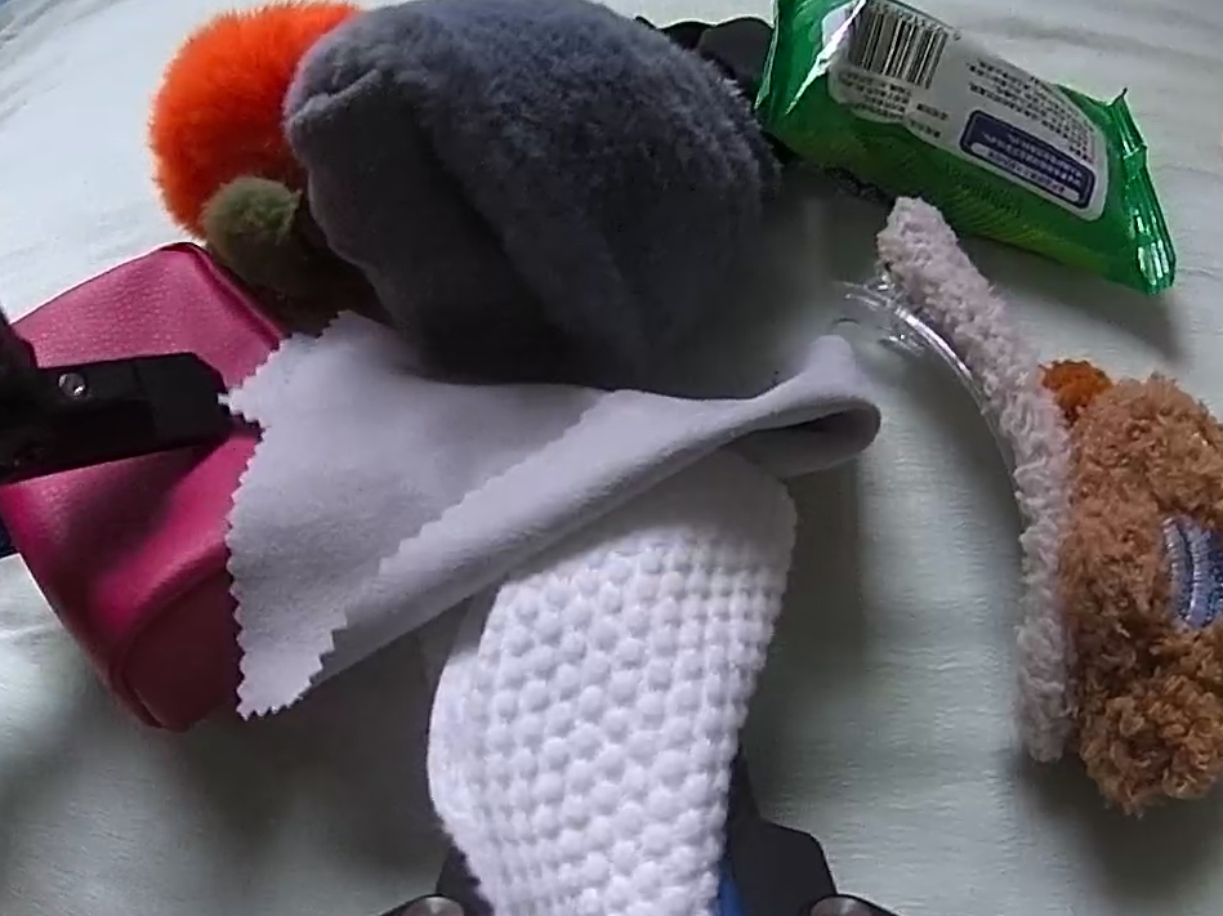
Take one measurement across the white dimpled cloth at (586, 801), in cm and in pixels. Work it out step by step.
Physical span ≈ 3.5 cm
Opposite edges: (433, 797), (725, 805)
Span in pixels = √((725 − 433)² + (805 − 797)²) = 292 px
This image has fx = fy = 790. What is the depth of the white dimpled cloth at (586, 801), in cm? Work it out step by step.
Depth = focal length × physical span / span in pixels = 790 × 3.5 / 292 = 9.5 cm
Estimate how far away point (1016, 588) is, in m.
0.13
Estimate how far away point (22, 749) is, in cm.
14.6
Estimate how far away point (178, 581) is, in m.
0.11
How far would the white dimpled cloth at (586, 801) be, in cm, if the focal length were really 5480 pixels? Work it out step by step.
Depth = focal length × physical span / span in pixels = 5480 × 3.5 / 292 = 65.7 cm
